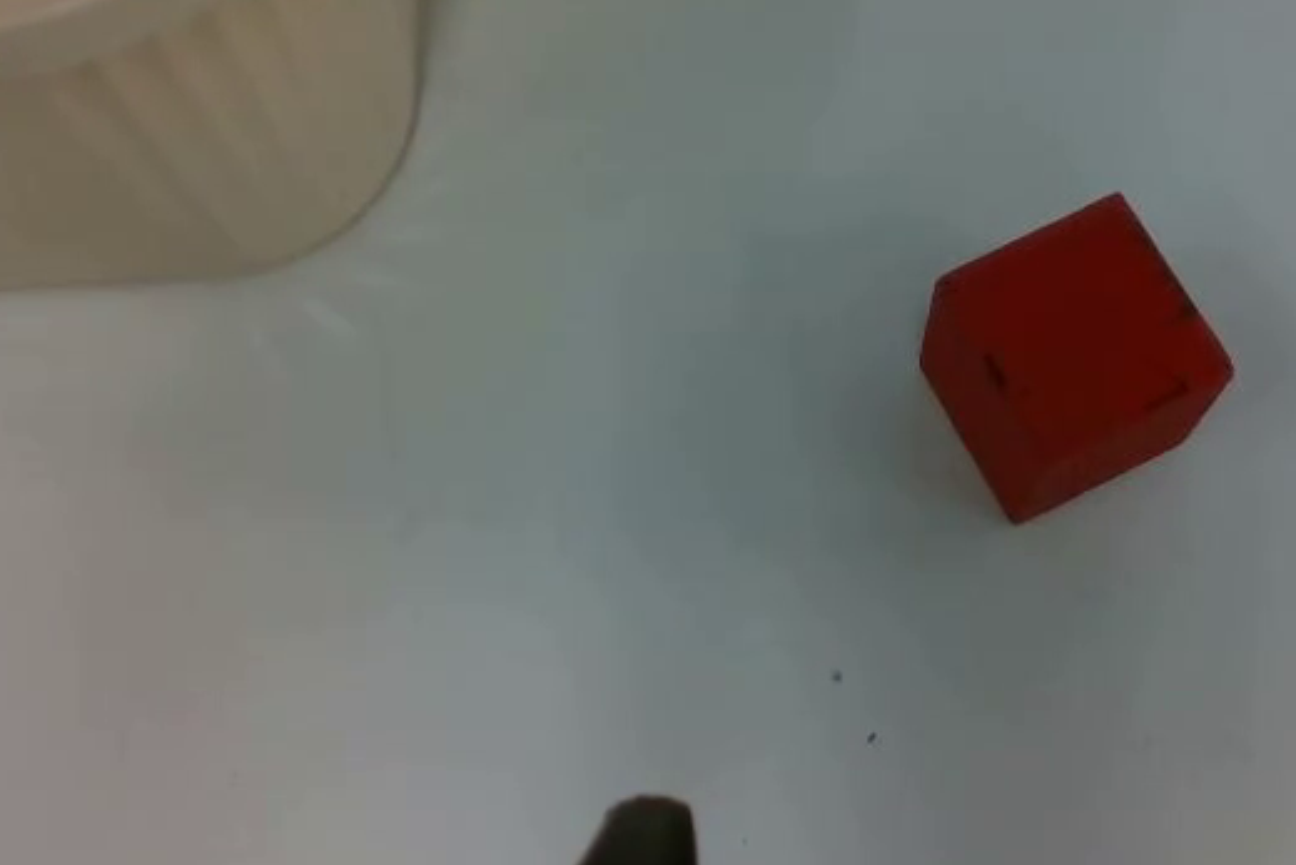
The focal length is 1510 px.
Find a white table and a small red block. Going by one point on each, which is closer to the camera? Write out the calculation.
White table: pixel (714, 602), depth ≈ 37.4 cm
Small red block: pixel (1075, 355), depth ≈ 33.7 cm
Compare the depths: 33.7 < 37.4
Closer to the camera: small red block
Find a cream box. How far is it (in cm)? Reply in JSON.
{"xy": [180, 66], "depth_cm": 29.9}
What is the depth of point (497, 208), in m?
0.409
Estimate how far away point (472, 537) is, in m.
0.380
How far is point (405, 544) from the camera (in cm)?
38.0
